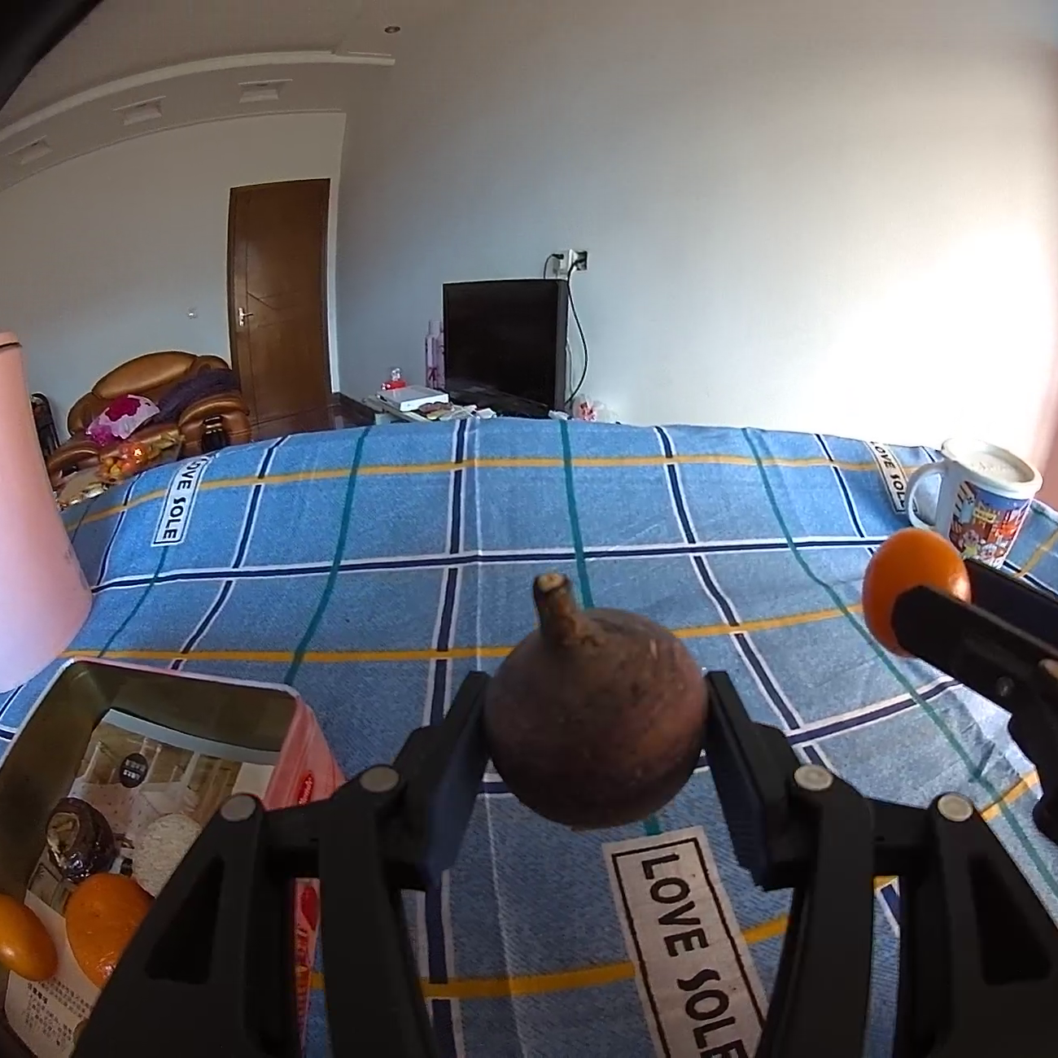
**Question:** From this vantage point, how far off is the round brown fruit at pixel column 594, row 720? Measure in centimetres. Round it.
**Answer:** 8

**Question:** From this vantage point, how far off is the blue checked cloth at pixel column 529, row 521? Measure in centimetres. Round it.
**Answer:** 32

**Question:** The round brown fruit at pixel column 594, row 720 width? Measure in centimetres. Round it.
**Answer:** 4

